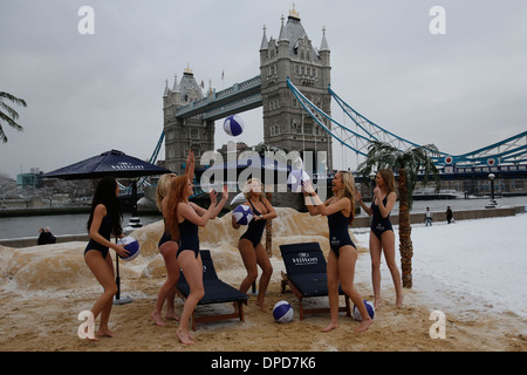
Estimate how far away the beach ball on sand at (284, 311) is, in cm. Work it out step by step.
Edges: (283, 300), (283, 323)
Real size: about 30.1 cm
Apparent size = 323 - 300 = 23 px
Focal length: about 390 px
Distance = focal length * real size / apparent size = 390 * 30.1 / 23 = 510.4 cm
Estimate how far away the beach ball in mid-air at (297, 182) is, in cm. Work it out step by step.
Edges: (298, 168), (298, 192)
Real size: about 29.9 cm
Apparent size = 192 - 168 = 24 px
Distance = focal length * real size / apparent size = 390 * 29.9 / 24 = 485.9 cm
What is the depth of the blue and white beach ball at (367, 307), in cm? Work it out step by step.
Edges: (352, 310), (375, 310)
Real size: about 28.8 cm
Apparent size = 375 - 352 = 23 px
Distance = focal length * real size / apparent size = 390 * 28.8 / 23 = 488.3 cm
